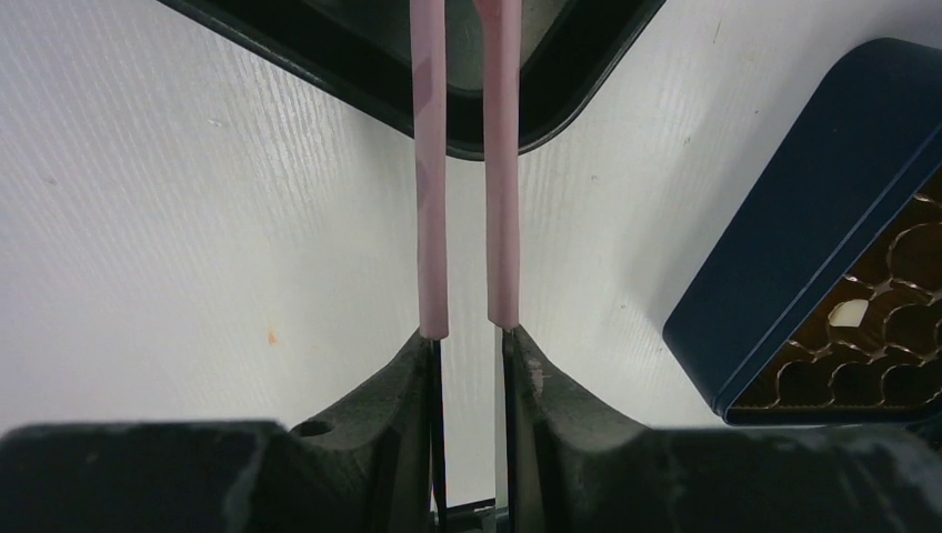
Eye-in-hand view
The brown gridded liner seen at (868, 366) is positioned to the gripper's right.
Projected onto the approach axis, the distance from the fingertips to the brown gridded liner seen at (868, 366) comes to 5.2 centimetres.
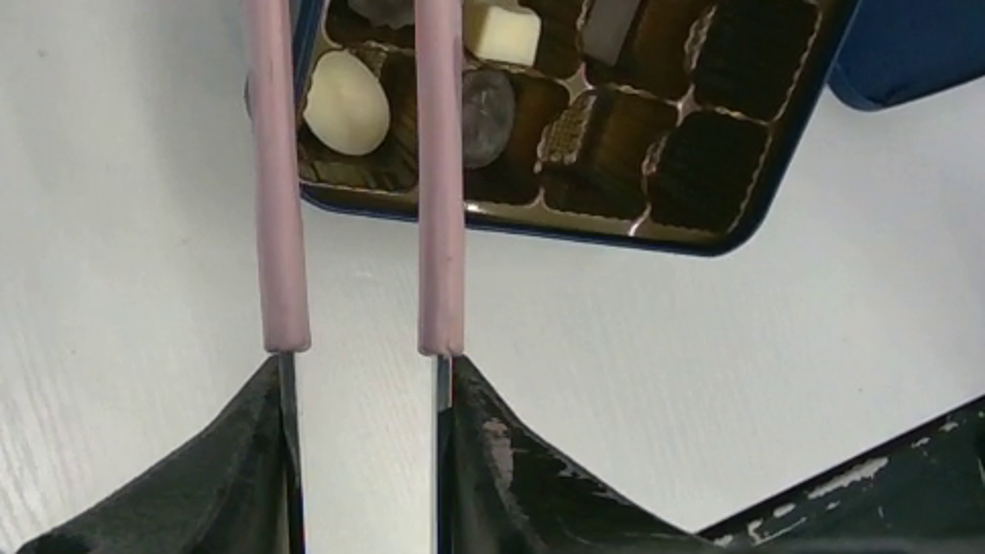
The brown gridded liner seen at (638, 163) is positioned to the gripper's right.
Projected onto the approach axis, the distance from the fingertips to the brown gridded liner seen at (638, 163) comes to 13.7 centimetres.
